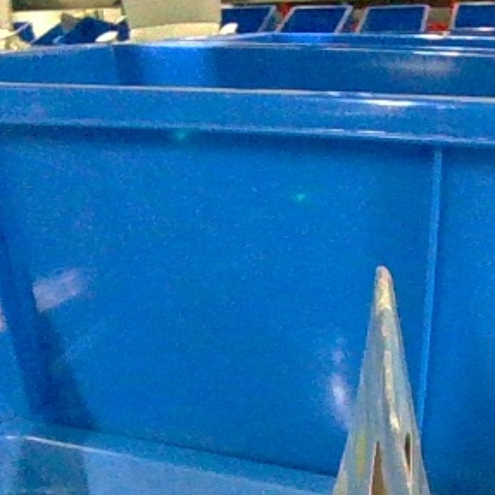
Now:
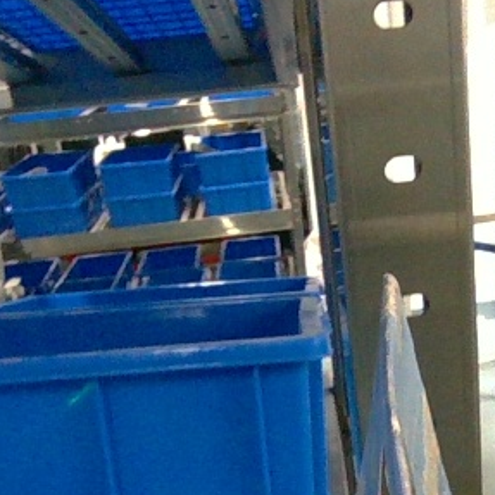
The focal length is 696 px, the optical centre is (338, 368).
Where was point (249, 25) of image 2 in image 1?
out of view
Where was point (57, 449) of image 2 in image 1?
[348, 249]
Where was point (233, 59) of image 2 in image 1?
out of view
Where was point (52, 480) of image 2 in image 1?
[331, 296]
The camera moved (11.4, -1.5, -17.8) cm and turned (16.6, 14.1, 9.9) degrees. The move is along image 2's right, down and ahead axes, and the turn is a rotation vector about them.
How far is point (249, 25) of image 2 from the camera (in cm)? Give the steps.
Match in image 1: out of view, so can't triangulate
Depth ≈ 85.2 cm
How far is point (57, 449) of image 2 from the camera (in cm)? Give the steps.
Match in image 1: (348, 249)
Lens distortion: small
Without the rotation = (348, 249) rotated by (-16.6, -14.1, -9.9) degrees = (170, 467)
Shift in x = 170 − 57 = 113 px
Pixels from centre = 170 − 338 = -168 px
Depth = (focal length × move right − pixels from centre × move ahead) ÷ shift = (696 × 11.4 − (-168) × (-17.8)) ÷ 113 = (7934.4 − 2990.4) ÷ 113 = 4944 ÷ 113 = 43.8 cm
